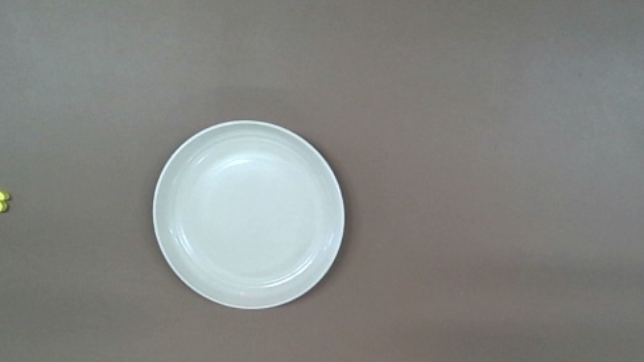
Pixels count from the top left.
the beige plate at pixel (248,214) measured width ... 20.1 centimeters
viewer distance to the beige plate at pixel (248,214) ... 55.2 centimeters
